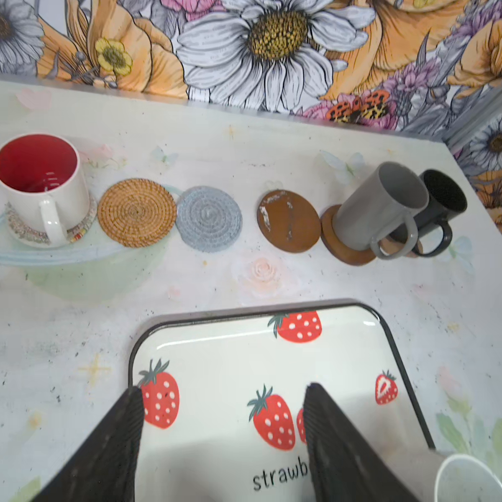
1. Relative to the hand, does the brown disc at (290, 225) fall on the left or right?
right
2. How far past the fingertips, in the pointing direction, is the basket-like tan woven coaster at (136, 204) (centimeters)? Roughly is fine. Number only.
33
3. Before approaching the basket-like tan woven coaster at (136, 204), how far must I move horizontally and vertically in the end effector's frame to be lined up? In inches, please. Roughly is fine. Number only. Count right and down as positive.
(-5, 2)
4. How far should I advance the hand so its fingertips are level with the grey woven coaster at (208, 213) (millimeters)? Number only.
346
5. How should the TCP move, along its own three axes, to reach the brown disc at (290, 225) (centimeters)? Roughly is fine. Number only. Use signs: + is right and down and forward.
(11, 9, 36)
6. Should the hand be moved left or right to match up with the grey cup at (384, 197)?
right
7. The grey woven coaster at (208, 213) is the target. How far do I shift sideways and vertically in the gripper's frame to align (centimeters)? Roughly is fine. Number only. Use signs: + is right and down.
(-2, 7)
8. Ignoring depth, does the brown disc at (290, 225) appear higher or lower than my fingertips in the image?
Higher
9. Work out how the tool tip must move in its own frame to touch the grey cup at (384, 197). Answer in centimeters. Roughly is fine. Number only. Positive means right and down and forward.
(22, 3, 30)
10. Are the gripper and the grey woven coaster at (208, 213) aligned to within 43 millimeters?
No
